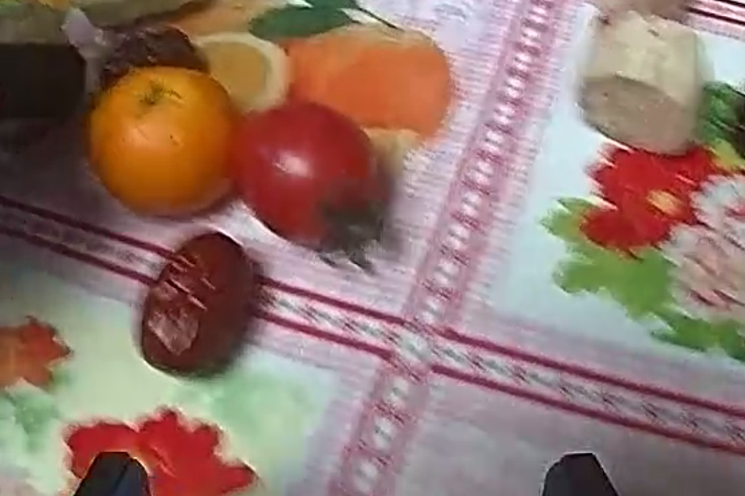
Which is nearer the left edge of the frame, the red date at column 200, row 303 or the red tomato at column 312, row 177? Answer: the red date
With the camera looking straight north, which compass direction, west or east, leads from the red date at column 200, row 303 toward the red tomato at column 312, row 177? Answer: east
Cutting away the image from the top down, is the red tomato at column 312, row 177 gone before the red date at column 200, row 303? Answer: yes
